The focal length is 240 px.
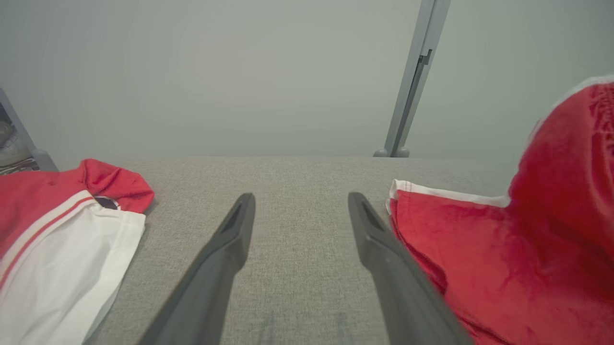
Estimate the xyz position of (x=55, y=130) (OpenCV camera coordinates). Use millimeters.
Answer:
(-644, -138, 569)

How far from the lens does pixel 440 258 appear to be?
199 millimetres

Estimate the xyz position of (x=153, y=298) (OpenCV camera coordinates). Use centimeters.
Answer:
(-11.2, 8.4, 16.8)

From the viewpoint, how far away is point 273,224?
235mm

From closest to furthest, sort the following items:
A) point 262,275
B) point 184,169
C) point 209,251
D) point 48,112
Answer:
point 209,251, point 262,275, point 184,169, point 48,112

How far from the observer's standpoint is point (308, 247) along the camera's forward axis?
0.21 m

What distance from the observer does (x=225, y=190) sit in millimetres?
282

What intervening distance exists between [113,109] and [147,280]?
0.57 metres

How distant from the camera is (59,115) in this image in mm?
549

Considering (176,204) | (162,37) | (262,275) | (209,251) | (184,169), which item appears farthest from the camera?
(162,37)

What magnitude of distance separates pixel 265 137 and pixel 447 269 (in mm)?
537

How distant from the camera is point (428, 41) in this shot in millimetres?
547

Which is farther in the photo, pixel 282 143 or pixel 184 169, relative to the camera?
pixel 282 143

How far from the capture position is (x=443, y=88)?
2.007ft

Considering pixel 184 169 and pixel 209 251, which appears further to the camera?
pixel 184 169

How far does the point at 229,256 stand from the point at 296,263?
0.429ft

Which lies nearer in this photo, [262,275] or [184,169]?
[262,275]

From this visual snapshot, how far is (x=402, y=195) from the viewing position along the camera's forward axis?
24.9 centimetres

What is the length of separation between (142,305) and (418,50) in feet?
2.23

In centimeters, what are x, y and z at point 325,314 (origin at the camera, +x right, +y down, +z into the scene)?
(1.3, 9.2, 16.5)

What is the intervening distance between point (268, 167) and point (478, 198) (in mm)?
258

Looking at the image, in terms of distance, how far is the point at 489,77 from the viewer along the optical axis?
59.9 centimetres

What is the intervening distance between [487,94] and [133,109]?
919 millimetres
